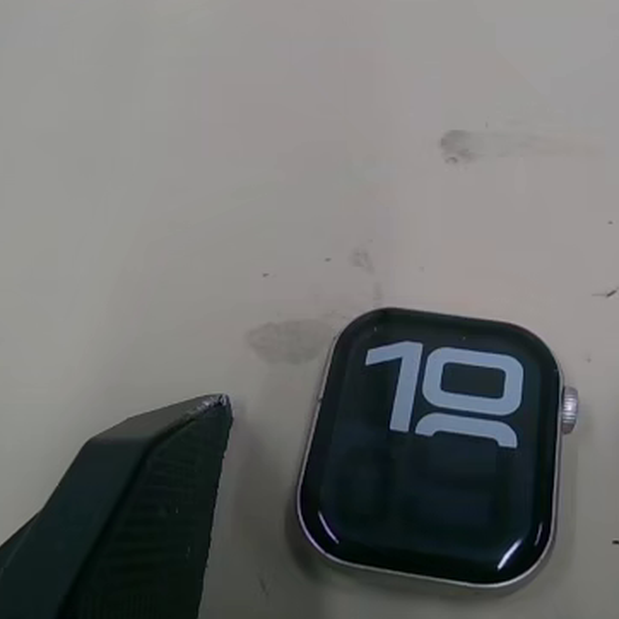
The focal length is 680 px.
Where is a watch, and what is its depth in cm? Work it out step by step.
Pixel: (445, 412)
Endpoints: (414, 576), (462, 317)
Apparent size = √((462 − 414)² + (576 − 317)²) = 263 px
True size ≈ 4.0 cm
Distance from the camera = focal length × true size / apparent size = 680 × 4.0 / 263 = 10.3 cm
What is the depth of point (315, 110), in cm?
14.3
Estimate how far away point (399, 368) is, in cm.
10.4
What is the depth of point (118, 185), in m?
0.133
